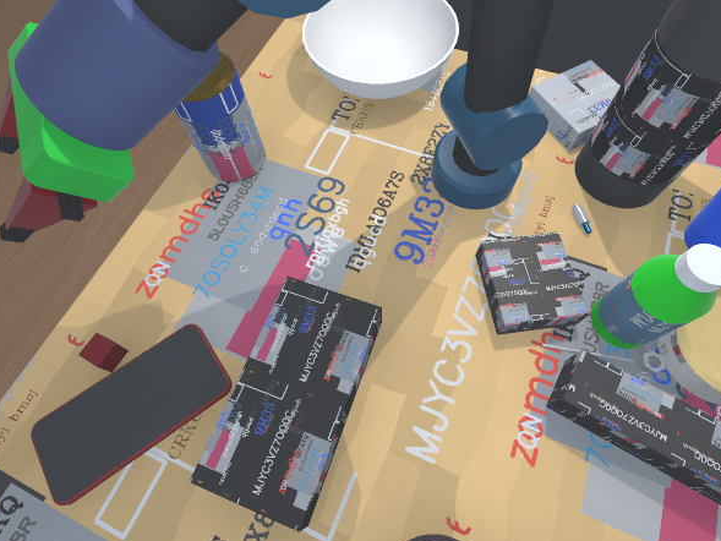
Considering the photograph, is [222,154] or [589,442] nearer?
[589,442]

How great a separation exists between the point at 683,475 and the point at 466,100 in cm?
32.7

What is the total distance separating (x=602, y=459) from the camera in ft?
1.132

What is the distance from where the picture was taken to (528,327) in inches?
14.92

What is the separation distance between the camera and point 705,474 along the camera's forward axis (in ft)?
0.998

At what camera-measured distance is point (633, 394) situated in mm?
328

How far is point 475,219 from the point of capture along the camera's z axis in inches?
17.38

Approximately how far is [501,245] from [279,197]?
9.13 inches

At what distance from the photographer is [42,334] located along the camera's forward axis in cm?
111.7

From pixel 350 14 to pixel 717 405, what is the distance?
0.556 metres

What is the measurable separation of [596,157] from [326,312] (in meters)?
0.299

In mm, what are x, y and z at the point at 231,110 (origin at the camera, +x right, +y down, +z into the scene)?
(-117, -146, 392)

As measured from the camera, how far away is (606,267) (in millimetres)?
413

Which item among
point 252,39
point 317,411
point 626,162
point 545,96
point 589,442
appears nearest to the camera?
point 317,411

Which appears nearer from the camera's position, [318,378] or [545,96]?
[318,378]

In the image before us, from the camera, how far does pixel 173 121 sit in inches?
55.54

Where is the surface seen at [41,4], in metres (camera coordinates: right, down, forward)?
(-1.279, -1.065, 1.708)
